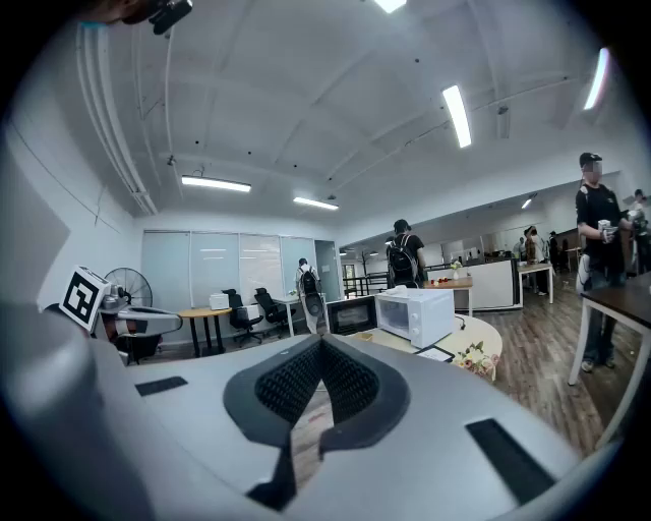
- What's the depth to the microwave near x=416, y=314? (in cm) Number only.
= 68
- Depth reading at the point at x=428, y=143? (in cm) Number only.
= 262
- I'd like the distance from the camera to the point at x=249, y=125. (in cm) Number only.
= 216
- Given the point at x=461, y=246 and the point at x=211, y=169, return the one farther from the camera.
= point at x=461, y=246
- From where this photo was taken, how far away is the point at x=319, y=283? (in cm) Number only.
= 321
